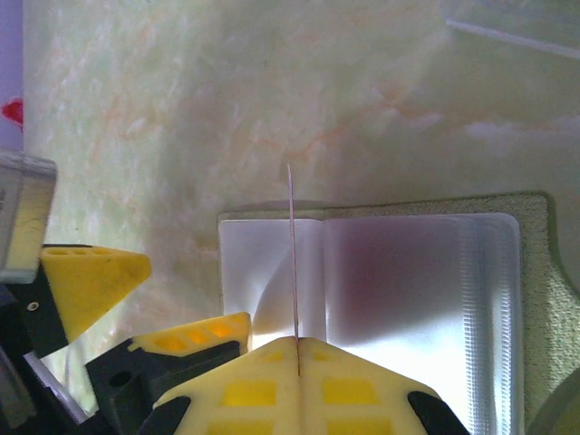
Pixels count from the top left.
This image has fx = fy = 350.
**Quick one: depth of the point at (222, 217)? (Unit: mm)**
about 199 mm

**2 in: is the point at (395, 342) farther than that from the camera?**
yes

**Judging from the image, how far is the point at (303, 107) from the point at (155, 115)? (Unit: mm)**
about 130 mm

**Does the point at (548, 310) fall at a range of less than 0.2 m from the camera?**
yes

